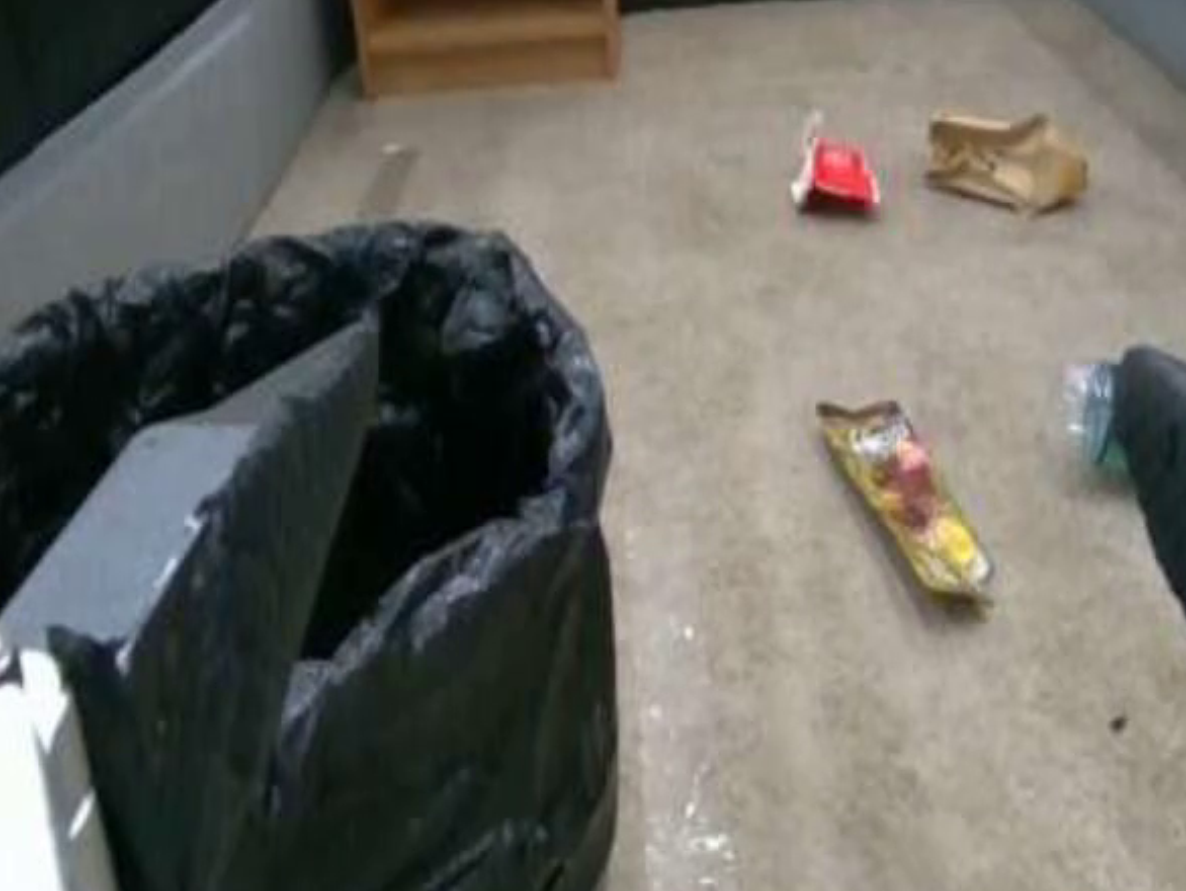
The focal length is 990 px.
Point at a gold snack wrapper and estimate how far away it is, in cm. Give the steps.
Position in the image: (905, 499)
Endpoints: (851, 407), (971, 607)
Span in the image = sqrt((971 - 851)**2 + (607 - 407)**2) = 233 px
Physical span ~ 18.4 cm
Distance from the camera = focal length * physical span / span in the image = 990 * 18.4 / 233 = 78.2 cm
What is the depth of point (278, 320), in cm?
43.3
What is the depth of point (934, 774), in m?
0.569
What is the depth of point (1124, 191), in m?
1.129
